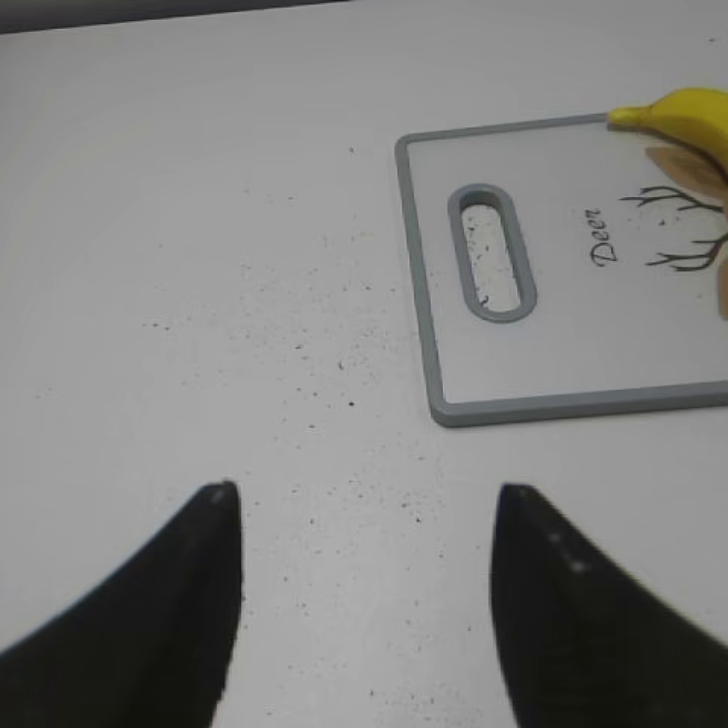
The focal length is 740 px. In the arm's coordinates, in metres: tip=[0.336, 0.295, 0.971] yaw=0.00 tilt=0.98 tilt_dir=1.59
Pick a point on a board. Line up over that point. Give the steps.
Board: at (578, 357)
Spot straight below the gripper: below the image
Offset right in the image ≈ 0.107 m
Offset up in the image ≈ 0.175 m
Image right, in the arm's axes = (cos(yaw), sin(yaw)) = (cos(0.00), sin(0.00)) = (1.000, 0.000)
Image up, in the arm's axes = (-sin(yaw), cos(yaw)) = (0.000, 1.000)
Move = offset right × image right + offset up × image up = 0.107 × (1.000, 0.000) + 0.175 × (0.000, 1.000) = (0.107, 0.175) m
Target = tip + move = (0.336, 0.295) + (0.107, 0.175) = (0.443, 0.470) m
Length of the move = √(0.107² + 0.175²) = 0.205 m
Lined up to begin with (within 0.02 m)? 0.205 ≥ 0.02, so no
